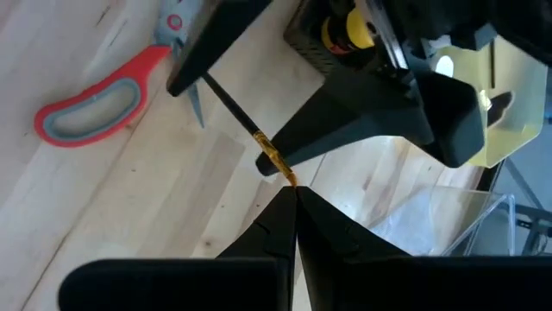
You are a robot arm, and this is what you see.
Q: how far away is pixel (291, 254) from the camera in this shot
A: 61 mm from the camera.
Q: Say the depth of pixel (319, 53).
A: Maybe 236 mm.
Q: From the camera's point of view, which is nearer: pixel (53, 60) or pixel (201, 121)?
A: Going with pixel (53, 60).
Q: What's the distance from my viewpoint to pixel (504, 187)?
A: Estimated at 538 mm.
